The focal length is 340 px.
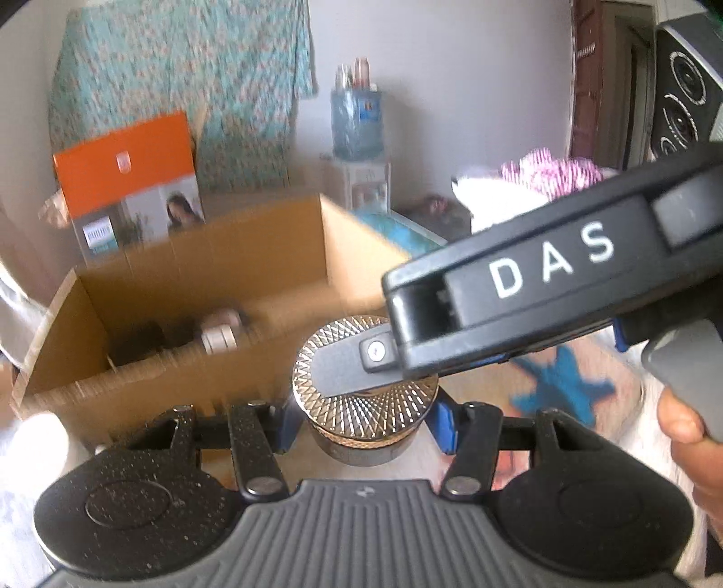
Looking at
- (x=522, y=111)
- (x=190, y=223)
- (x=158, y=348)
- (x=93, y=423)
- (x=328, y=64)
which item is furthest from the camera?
(x=522, y=111)

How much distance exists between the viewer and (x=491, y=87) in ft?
5.953

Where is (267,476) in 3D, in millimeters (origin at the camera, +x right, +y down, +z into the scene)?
(-21, 36, 64)

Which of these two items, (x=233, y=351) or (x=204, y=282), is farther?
(x=204, y=282)

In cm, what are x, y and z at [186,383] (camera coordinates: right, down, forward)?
(-10.8, 4.6, 18.1)

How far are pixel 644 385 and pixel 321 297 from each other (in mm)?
410

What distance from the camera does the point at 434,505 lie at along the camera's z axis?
56 millimetres

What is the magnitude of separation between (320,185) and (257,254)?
59.80 inches

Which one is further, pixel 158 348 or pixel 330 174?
pixel 330 174

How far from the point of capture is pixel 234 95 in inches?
52.41

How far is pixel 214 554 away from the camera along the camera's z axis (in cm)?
4.0

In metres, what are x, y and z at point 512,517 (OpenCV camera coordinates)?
(0.028, 0.039, 0.050)

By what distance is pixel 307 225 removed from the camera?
406 millimetres

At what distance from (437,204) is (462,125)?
583 millimetres

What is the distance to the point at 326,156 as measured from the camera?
1.699 m

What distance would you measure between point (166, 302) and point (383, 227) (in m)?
0.402

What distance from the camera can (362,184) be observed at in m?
1.632

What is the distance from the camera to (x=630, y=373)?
28.9 centimetres

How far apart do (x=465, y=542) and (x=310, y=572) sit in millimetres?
26

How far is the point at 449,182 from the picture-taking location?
2.095 meters

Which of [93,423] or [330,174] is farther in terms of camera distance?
[330,174]

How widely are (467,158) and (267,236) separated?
2.070 metres

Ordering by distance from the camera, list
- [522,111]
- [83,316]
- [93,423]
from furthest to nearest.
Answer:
[522,111]
[83,316]
[93,423]
